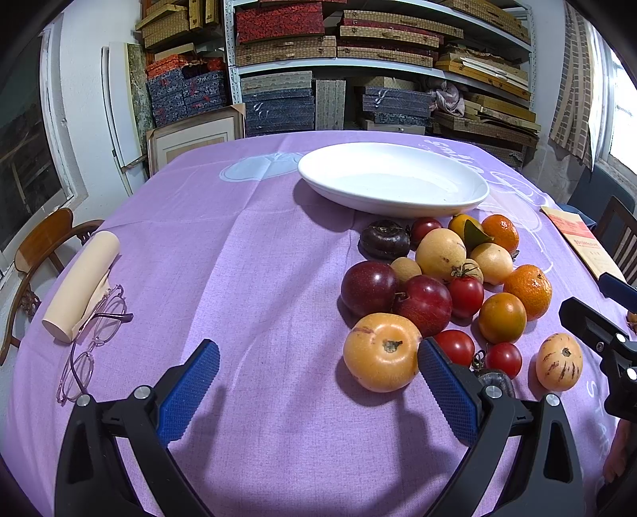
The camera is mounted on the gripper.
is point 247,117 behind the tomatoes at 466,294 depth-wise
A: No B: Yes
B: Yes
is point 385,258 behind point 165,241 depth-wise
A: Yes B: No
B: No
is point 484,446 behind point 191,412 depth-wise
A: No B: Yes
A: No
is point 410,447 behind point 462,379 depth-wise
A: Yes B: No
A: Yes
Measure how far point 247,117 and point 165,241 are from each other.
A: 78 inches B: 49 inches
B: 49 inches
